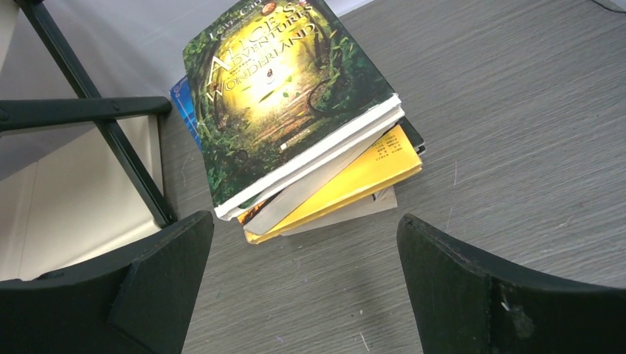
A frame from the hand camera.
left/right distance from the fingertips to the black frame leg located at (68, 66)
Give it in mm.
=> It's 265 mm to the left.
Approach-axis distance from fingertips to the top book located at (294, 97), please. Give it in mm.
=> 121 mm in the pointing direction.
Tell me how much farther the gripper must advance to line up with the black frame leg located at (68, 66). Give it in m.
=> Approx. 0.243 m.
